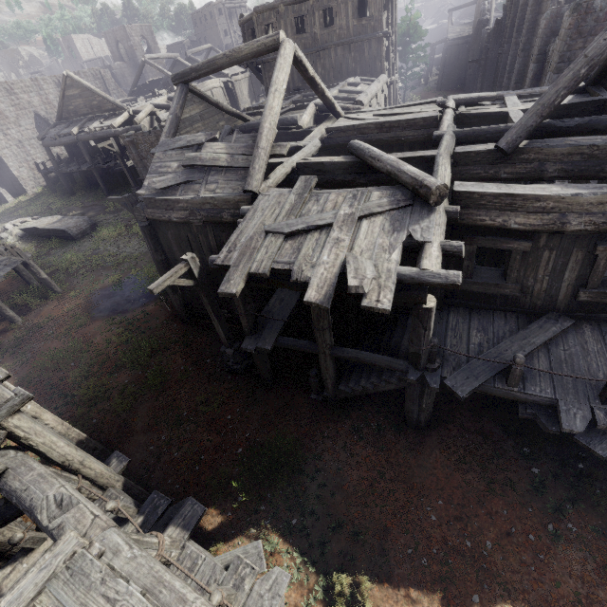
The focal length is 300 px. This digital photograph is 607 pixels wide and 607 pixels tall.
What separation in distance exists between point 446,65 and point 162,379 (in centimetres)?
5019

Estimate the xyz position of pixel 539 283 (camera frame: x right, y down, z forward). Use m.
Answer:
(5.44, -0.47, 7.00)

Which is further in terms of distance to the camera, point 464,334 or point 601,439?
point 464,334

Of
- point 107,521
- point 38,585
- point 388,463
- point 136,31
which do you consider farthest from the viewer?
point 136,31

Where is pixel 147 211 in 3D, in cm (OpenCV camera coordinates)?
(-531, -315, 1033)

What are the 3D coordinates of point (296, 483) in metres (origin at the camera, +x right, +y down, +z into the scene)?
(-0.19, 4.73, 7.98)

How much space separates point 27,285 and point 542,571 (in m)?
25.0

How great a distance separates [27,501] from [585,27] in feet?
67.0

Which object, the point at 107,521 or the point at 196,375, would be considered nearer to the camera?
the point at 107,521

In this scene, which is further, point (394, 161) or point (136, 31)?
point (136, 31)

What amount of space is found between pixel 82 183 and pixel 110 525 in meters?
36.9

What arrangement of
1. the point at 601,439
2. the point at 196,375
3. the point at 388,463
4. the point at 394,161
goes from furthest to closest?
the point at 196,375, the point at 388,463, the point at 394,161, the point at 601,439

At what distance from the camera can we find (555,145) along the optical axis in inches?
286

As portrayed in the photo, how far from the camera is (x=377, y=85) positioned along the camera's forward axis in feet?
56.8

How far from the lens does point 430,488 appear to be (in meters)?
7.35

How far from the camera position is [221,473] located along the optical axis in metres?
8.48

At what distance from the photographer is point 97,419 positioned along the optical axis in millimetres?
10438

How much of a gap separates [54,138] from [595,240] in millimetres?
35879

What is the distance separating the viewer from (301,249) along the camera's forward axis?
636 centimetres

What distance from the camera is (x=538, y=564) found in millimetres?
6020

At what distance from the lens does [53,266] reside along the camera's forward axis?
1878cm

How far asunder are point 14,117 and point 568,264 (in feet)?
148

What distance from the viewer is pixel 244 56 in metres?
9.98
